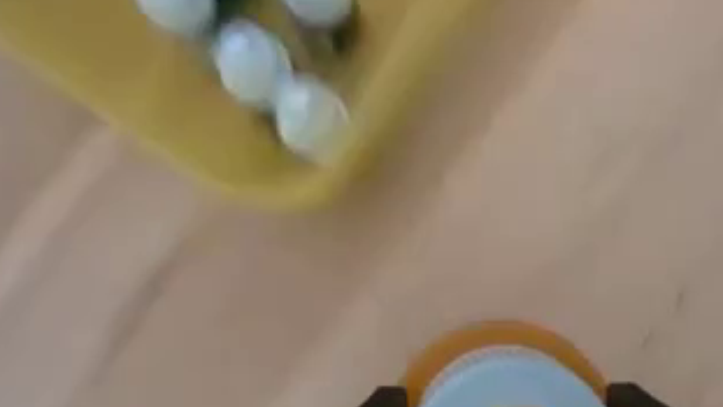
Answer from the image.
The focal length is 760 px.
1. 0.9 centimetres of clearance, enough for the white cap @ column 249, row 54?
Nope.
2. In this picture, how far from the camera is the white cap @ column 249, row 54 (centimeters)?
18.5 centimetres.
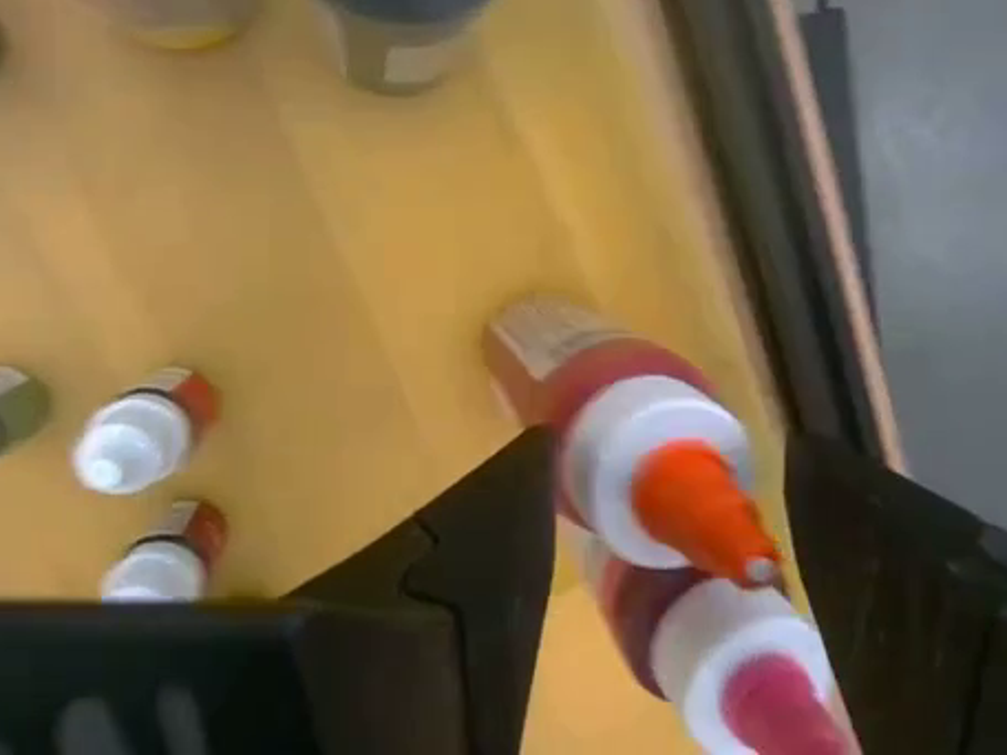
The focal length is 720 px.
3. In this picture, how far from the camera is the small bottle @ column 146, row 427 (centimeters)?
14.0 centimetres.
